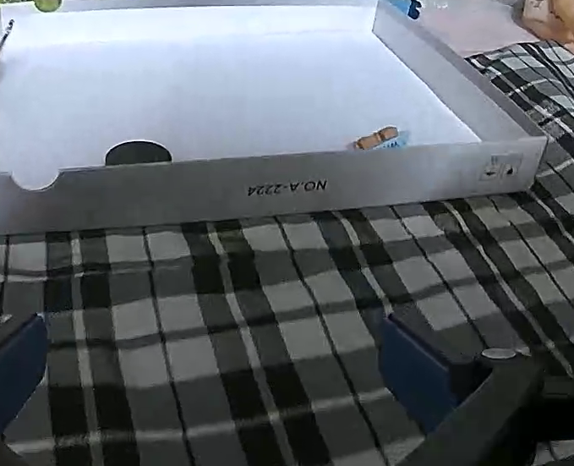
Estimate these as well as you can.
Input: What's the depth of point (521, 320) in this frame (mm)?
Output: 257 millimetres
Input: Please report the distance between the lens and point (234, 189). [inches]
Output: 11 inches
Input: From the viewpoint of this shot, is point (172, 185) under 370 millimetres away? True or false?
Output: true
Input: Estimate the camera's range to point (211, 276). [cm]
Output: 25 centimetres
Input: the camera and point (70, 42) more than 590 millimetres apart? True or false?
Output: false
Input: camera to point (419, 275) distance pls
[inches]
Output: 11 inches
